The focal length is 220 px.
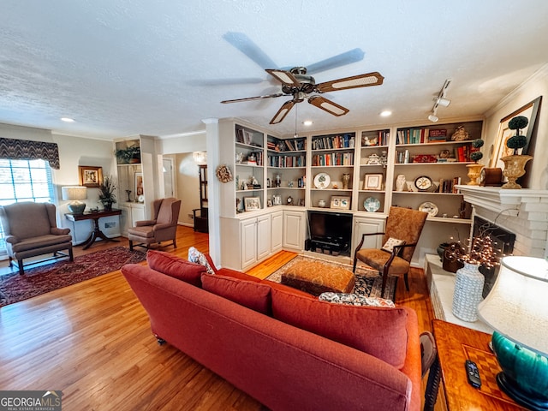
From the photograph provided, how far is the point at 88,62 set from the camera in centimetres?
162

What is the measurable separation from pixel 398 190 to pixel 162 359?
12.4 ft

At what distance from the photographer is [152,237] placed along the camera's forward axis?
13.4 feet

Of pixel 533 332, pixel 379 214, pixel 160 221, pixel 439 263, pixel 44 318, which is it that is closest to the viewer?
pixel 533 332

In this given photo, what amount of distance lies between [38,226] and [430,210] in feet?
21.1

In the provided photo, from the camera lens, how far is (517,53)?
1.48 m

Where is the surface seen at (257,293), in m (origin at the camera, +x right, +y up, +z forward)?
(-0.10, -0.50, 1.24)

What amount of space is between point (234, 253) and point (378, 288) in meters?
2.09

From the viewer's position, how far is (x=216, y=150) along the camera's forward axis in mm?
3283

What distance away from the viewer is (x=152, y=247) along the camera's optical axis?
175 inches

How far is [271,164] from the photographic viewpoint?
171 inches

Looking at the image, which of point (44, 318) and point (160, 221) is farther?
point (160, 221)

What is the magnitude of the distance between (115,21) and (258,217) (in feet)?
9.24

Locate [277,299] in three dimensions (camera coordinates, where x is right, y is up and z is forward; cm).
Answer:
(2, -52, 119)

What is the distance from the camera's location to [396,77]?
1832mm

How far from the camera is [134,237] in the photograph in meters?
4.21

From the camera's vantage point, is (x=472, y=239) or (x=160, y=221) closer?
(x=472, y=239)

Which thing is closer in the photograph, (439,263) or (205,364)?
(205,364)

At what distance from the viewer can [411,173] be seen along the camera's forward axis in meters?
3.54

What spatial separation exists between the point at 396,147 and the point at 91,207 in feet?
20.9

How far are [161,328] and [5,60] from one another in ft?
7.69

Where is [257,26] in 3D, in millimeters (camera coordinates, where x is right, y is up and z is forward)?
(-94, 1006, 1217)

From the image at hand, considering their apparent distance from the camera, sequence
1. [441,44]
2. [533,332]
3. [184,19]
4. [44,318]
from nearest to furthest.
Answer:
[533,332]
[184,19]
[441,44]
[44,318]
